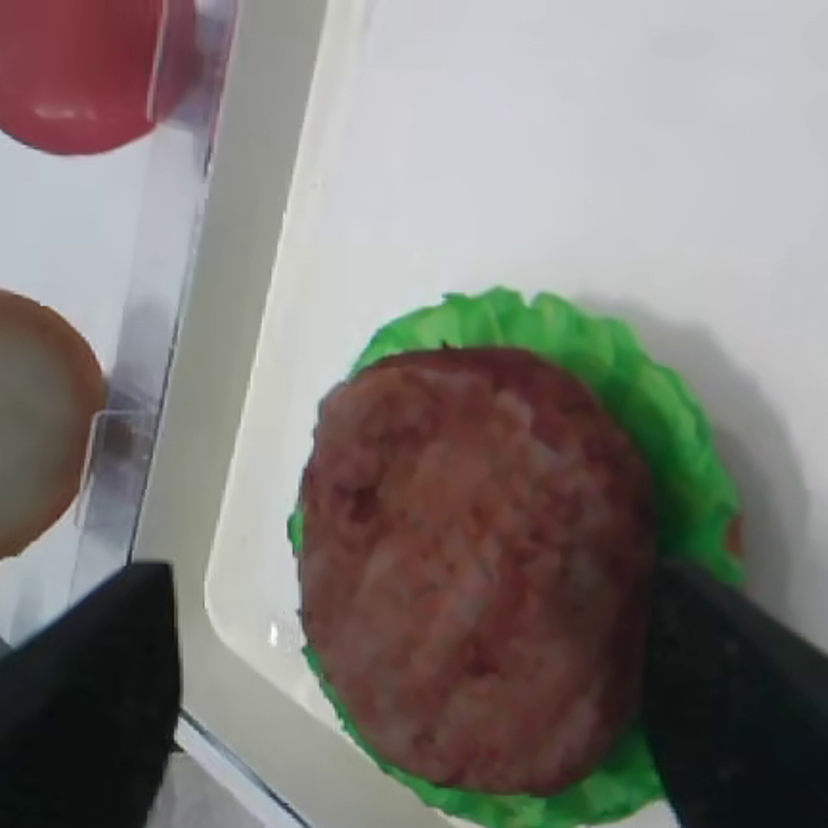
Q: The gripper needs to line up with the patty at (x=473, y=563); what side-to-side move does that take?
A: right 1.1 centimeters
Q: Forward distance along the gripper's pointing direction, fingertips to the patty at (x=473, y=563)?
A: 4.0 centimeters
